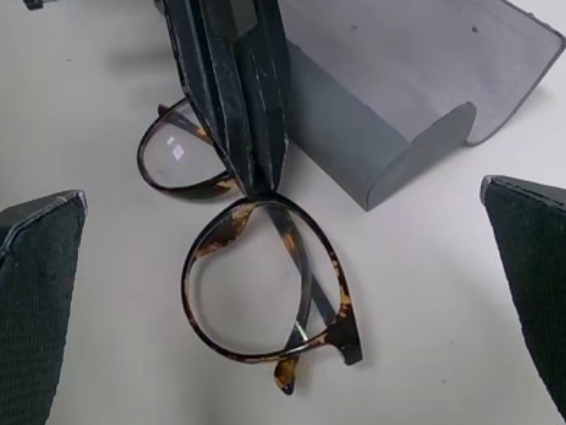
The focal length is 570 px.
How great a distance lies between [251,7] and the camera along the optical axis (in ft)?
0.57

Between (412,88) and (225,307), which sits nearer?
(225,307)

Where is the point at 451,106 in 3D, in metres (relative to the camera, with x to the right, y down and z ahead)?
(0.071, -0.046, 0.249)

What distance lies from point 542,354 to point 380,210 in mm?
137

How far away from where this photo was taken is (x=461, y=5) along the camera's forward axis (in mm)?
258

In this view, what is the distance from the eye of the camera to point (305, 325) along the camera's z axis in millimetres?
190

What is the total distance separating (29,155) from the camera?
21.6cm

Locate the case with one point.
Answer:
[407,81]

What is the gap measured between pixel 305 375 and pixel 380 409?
0.078ft

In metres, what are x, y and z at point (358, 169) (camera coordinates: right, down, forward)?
(0.028, -0.016, 0.220)

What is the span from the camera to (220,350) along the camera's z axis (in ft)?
0.59

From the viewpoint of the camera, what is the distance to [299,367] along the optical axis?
182 millimetres

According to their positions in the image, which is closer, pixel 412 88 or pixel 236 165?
pixel 236 165

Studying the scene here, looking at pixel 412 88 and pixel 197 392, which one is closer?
pixel 197 392

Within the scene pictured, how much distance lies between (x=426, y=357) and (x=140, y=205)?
0.365 ft

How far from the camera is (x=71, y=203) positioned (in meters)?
0.09

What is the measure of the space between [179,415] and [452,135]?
14.8cm

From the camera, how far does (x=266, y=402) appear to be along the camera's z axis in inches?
6.83
